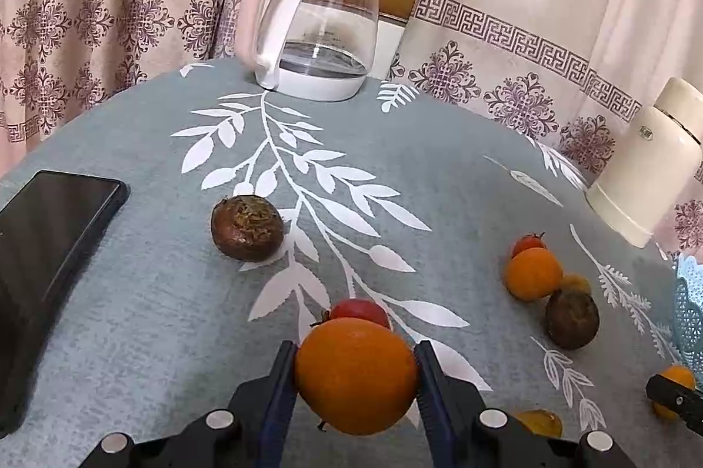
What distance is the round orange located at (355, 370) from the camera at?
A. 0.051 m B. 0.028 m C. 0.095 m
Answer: C.
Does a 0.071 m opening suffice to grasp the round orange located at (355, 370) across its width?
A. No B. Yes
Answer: B.
